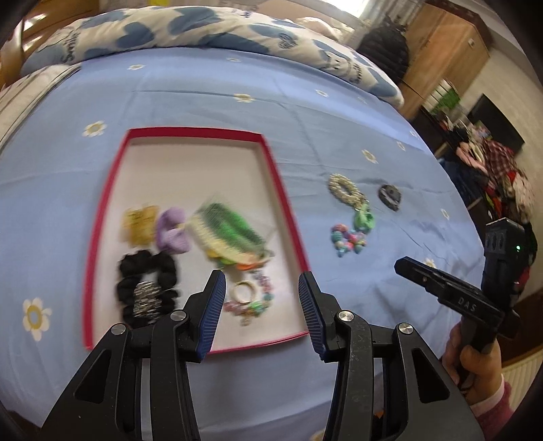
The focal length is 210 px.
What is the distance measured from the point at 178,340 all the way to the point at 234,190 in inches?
8.55

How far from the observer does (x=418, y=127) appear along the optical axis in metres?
1.543

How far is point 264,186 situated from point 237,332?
18.9cm

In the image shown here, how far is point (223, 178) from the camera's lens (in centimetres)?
27.1

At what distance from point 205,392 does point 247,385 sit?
0.039 meters

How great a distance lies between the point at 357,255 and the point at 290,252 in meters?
0.111

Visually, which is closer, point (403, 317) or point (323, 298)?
point (323, 298)

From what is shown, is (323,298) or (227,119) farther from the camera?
(227,119)

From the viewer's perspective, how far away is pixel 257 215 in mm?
254

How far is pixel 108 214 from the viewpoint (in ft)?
0.619

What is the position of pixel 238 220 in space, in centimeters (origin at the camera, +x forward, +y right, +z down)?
(22.9, -2.6, -0.3)

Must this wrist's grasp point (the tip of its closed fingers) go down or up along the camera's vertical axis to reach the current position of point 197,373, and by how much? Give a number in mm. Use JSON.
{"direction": "down", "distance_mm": 94}

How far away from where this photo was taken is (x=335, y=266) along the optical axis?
0.248 metres

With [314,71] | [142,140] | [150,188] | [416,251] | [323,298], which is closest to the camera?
[323,298]

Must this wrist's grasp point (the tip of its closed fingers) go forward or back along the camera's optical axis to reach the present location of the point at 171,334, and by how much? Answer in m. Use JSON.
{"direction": "back", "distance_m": 0.065}

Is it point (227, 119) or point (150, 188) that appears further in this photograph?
point (227, 119)

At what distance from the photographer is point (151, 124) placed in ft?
0.945

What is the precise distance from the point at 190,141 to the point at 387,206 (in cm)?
37.9

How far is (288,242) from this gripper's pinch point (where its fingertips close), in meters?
0.110

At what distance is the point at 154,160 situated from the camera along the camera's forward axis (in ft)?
0.828

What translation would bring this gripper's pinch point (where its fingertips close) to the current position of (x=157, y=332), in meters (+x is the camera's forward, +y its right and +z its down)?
(-0.066, -0.039, 0.007)

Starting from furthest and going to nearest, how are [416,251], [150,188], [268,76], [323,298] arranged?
[268,76] > [416,251] > [150,188] > [323,298]

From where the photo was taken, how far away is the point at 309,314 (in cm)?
8.8

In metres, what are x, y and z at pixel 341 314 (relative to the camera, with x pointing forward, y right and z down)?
(0.075, 0.032, 0.037)

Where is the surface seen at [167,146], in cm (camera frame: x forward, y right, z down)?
(27.2, -13.9, -11.3)

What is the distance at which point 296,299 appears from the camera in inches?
8.21

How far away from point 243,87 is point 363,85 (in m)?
0.772
